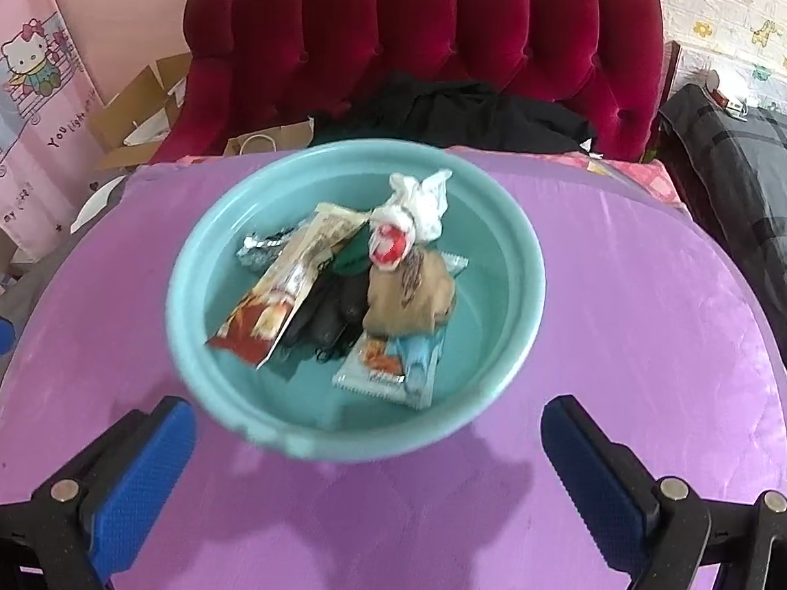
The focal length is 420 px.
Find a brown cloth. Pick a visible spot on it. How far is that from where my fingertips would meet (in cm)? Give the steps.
Where the fingertips would meet: at (375, 393), depth ~ 12.9 cm
Brown cloth: at (411, 298), depth ~ 27.2 cm
Forward = object depth - fingertip depth = 27.2 - 12.9 = 14.3 cm
Right of the fingertips ~ 2.5 cm
Down from the fingertips ~ -2.3 cm
Total distance = sqrt(forward**2 + right**2 + down**2) = sqrt(14.3**2 + 2.5**2 + (-2.3)**2) = 14.7 cm
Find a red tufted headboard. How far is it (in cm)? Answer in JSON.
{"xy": [282, 42], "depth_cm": 90.9}
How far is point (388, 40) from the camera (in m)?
0.880
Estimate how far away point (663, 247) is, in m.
0.357
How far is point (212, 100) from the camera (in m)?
0.969
